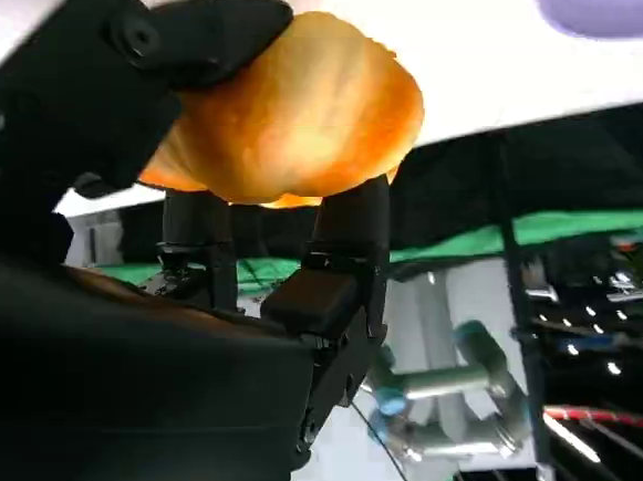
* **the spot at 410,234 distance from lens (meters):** 0.76
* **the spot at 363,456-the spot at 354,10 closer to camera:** spot at 354,10
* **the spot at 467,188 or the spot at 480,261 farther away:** spot at 480,261
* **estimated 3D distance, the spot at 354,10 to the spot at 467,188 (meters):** 0.57
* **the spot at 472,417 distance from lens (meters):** 1.55
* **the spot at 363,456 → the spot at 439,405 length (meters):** 0.33
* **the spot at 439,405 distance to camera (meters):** 1.57
